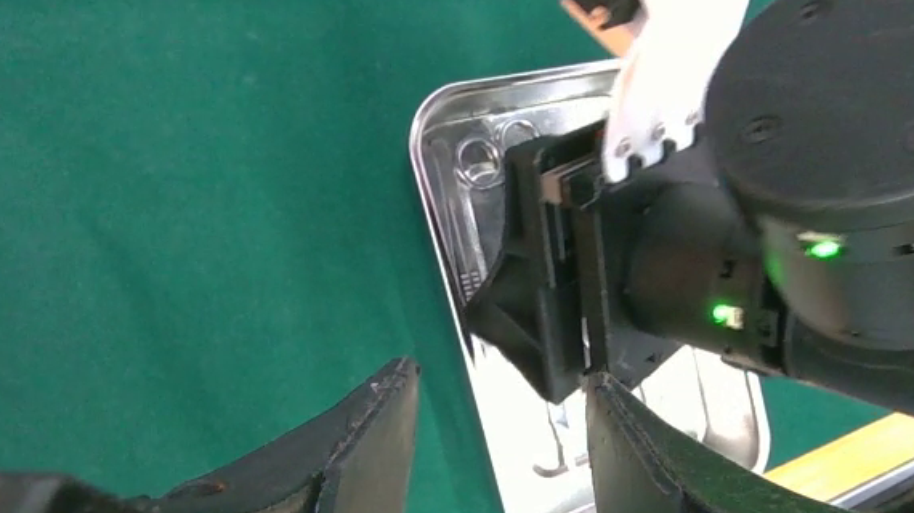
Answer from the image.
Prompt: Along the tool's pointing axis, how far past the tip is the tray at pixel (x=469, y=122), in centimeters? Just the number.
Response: 20.0

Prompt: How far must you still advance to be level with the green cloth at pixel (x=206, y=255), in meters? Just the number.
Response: 0.111

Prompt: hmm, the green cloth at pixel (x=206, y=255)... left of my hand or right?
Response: left

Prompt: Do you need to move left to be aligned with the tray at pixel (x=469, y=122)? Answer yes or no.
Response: Yes.

